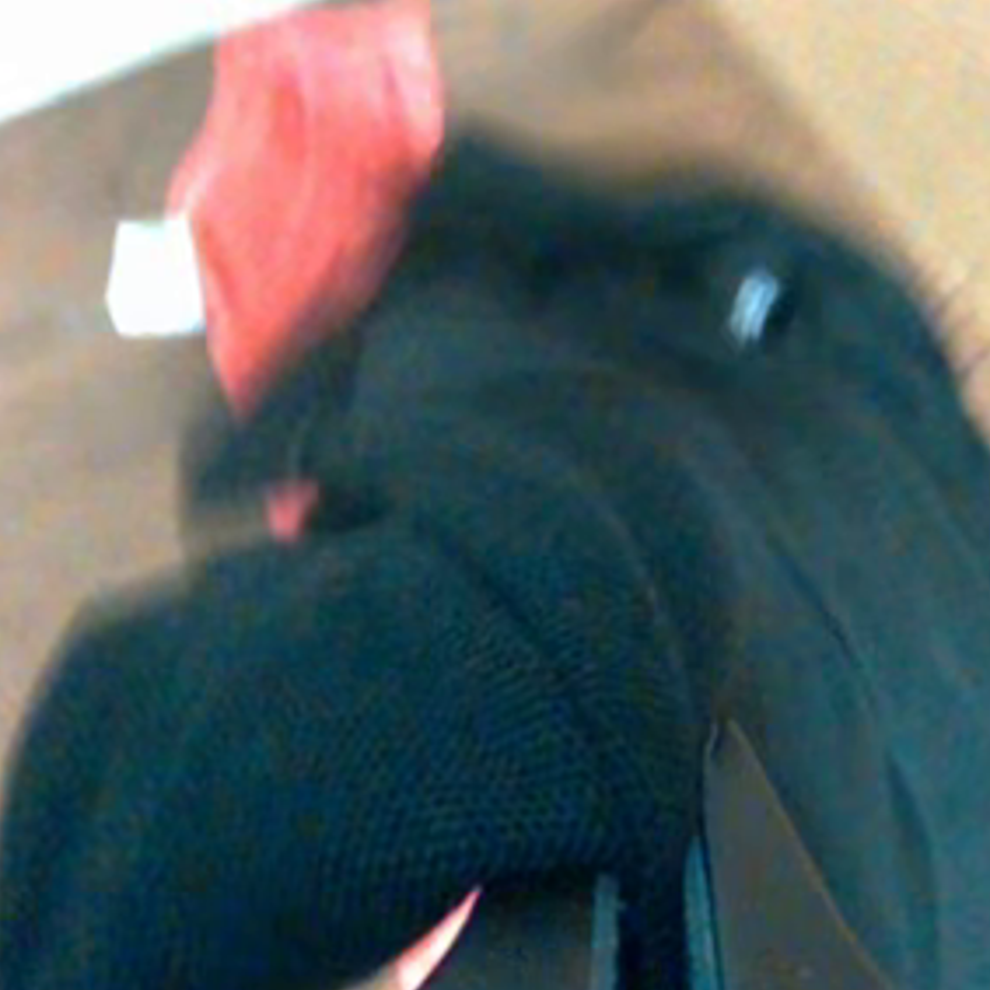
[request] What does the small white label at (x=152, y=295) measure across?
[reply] 3.1 centimeters
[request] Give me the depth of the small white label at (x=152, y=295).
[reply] 41.5 centimeters
